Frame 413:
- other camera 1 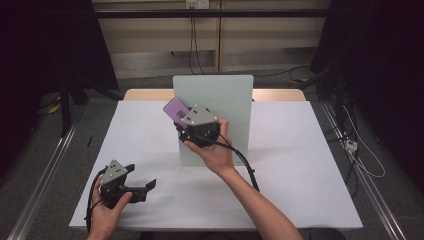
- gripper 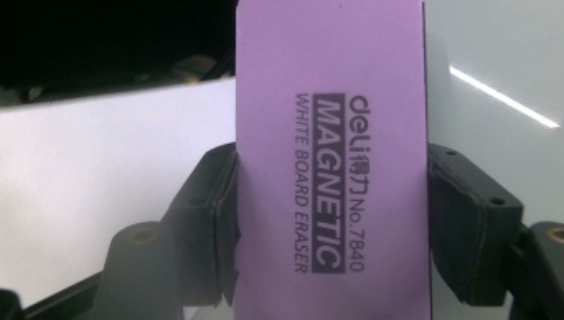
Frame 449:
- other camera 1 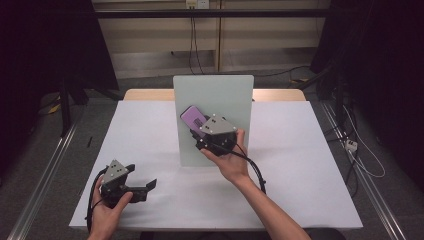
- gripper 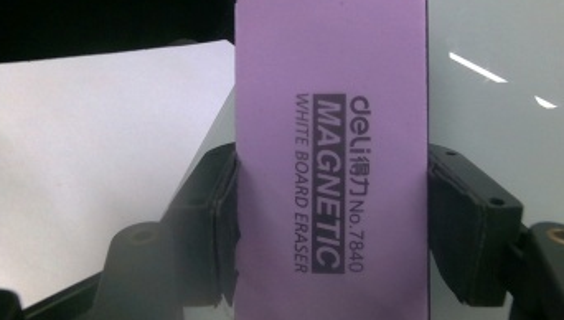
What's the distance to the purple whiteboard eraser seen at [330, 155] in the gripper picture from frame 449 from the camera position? 86 mm
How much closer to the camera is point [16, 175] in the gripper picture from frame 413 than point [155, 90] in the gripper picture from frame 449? 101 mm
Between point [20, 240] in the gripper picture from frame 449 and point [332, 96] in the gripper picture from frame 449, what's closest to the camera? Point [332, 96] in the gripper picture from frame 449
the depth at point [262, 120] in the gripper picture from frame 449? 89 mm
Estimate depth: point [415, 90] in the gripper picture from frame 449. 83 mm
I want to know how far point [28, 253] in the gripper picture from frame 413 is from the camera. 252 mm
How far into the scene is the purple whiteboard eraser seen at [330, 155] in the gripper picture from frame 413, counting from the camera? 87 mm
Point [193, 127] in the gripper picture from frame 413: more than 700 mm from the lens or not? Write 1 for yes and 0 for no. 0
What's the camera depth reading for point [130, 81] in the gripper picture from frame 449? 395 mm
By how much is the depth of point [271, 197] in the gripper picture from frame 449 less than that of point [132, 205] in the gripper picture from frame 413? 216 mm
